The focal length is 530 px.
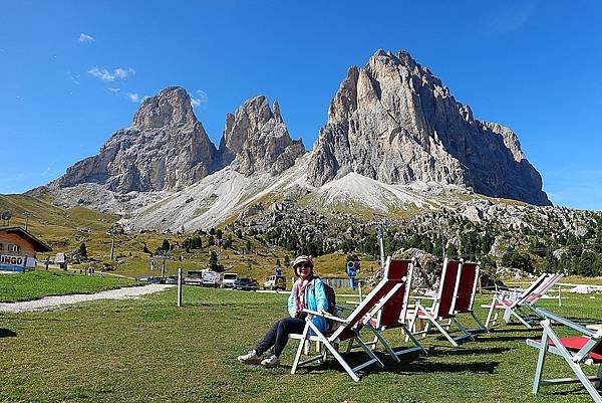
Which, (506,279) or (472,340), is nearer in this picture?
(472,340)

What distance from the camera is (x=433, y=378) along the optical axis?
6770 mm

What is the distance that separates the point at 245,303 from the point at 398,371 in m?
16.1

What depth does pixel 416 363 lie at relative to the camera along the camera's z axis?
8.03m

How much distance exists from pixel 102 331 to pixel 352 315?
20.4 feet

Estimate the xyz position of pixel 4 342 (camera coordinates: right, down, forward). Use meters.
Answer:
(-5.05, 2.39, 8.98)

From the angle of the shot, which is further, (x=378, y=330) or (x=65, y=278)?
(x=65, y=278)

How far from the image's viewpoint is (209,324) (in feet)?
42.8

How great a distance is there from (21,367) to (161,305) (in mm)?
12737

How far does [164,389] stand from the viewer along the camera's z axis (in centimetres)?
583

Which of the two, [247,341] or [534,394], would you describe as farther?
[247,341]

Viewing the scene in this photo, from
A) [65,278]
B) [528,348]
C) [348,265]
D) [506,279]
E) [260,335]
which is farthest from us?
[506,279]

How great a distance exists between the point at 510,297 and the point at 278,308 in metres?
8.65

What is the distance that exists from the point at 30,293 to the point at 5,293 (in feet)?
3.55

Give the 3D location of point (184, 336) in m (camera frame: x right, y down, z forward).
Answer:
(-2.33, 2.68, 10.50)

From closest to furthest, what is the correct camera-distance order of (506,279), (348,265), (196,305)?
(196,305), (348,265), (506,279)

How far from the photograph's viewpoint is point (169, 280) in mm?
60094

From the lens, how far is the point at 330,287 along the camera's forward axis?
26.4ft

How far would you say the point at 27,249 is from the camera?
5316 cm

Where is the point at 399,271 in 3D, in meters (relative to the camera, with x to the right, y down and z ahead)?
(1.59, 1.13, 8.48)

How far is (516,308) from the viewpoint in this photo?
13094 mm

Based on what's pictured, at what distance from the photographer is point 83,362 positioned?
7301 mm

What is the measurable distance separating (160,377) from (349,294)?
28705mm
